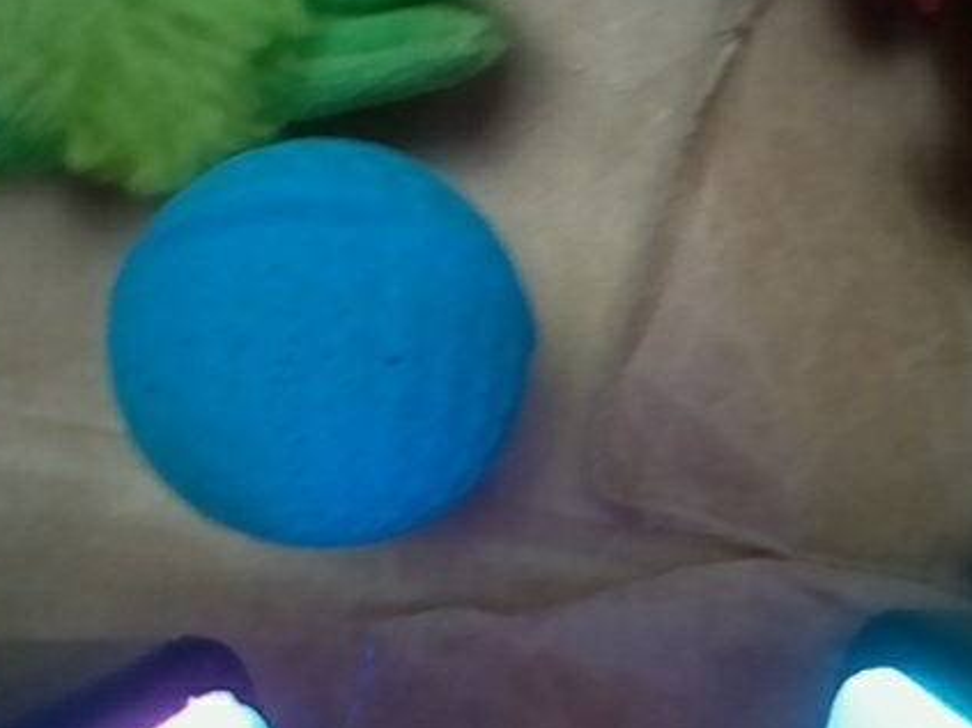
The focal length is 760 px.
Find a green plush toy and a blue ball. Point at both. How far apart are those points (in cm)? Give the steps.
Green plush toy: at (168, 1), depth ~ 6.2 cm
Blue ball: at (320, 343), depth ~ 6.5 cm
Offset in the image plane ~ 3.2 cm
Depth offset = 6.5 - 6.2 = 0.3 cm
Distance = sqrt(offset in the image plane**2 + depth offset**2) = sqrt(3.2**2 + 0.3**2) = 3.2 cm
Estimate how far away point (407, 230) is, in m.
0.066
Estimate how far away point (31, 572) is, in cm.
10.1
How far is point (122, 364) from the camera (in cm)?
6.8
